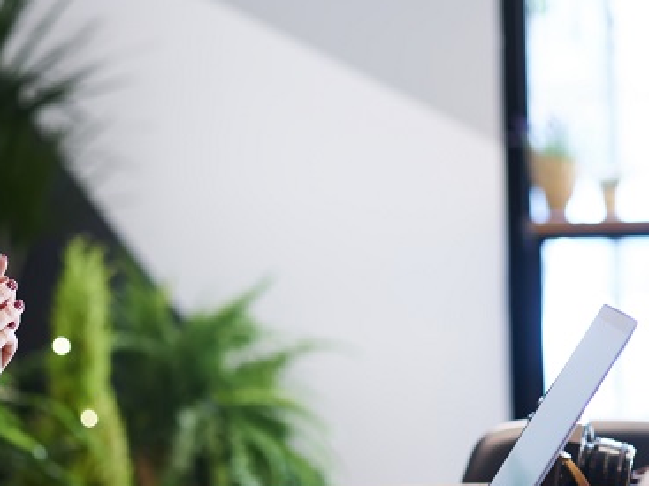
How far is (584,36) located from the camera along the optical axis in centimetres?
464

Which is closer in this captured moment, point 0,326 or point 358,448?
point 0,326

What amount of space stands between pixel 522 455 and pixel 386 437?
2751 millimetres

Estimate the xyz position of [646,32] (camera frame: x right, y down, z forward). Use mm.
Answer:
(957, -626, 4639)

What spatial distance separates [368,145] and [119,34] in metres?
0.80

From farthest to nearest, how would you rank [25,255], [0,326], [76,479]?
1. [25,255]
2. [76,479]
3. [0,326]

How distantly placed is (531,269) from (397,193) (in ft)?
1.52

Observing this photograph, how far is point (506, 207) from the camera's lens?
14.8 ft

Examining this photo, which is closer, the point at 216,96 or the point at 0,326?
the point at 0,326

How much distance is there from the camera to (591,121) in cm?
463

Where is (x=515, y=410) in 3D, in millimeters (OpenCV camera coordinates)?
(565, 499, 4552)

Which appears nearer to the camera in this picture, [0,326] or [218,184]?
[0,326]

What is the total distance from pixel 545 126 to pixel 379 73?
1.71ft

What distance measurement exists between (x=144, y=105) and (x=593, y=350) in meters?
2.91

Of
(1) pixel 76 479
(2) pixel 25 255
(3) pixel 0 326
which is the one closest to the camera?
(3) pixel 0 326

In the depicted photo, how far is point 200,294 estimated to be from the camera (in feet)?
14.8

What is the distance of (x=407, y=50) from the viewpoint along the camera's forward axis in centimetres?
448

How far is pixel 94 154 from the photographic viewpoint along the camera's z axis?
14.7 ft

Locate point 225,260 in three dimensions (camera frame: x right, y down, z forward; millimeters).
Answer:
(-292, 52, 4491)

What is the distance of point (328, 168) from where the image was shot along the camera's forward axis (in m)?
4.48

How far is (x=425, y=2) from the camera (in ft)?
14.7

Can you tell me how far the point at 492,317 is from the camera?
4518mm

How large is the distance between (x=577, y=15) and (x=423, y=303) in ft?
3.22
